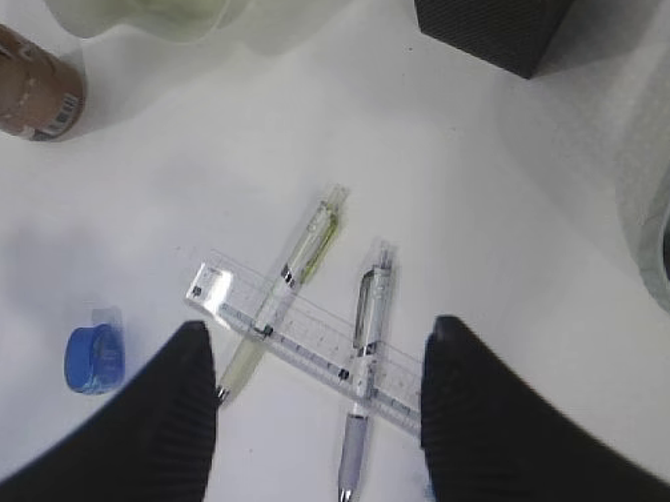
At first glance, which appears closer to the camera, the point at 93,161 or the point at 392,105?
the point at 392,105

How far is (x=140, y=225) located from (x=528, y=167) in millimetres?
239

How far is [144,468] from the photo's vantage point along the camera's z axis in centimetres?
7.8

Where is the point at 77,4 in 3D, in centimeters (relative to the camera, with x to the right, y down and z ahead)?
(-15.6, -15.0, 38.6)

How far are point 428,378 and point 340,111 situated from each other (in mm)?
295

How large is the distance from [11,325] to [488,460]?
416 millimetres

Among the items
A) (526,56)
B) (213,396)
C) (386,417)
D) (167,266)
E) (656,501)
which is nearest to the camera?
(656,501)

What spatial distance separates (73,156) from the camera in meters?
0.43

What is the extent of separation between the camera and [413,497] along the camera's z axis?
0.37 meters

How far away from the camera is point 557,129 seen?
363 mm

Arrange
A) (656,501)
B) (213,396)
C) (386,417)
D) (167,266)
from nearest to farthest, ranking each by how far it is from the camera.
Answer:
(656,501), (213,396), (386,417), (167,266)

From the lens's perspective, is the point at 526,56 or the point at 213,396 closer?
the point at 213,396

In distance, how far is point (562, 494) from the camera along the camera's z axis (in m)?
0.07

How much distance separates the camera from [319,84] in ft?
1.29

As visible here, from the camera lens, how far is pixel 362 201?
15.13 inches

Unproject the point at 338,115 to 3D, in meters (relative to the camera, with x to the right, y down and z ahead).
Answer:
(0.002, -0.082, 0.390)

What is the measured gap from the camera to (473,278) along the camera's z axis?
0.37 m

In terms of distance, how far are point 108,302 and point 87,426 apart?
35.0cm

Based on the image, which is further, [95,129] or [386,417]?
[95,129]

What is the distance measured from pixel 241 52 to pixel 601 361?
0.903 feet

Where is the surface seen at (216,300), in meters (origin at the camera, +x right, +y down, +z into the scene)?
(-0.071, 0.030, 0.396)

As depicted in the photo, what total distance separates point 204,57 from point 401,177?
15.1cm

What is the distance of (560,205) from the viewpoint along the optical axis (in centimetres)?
36.1
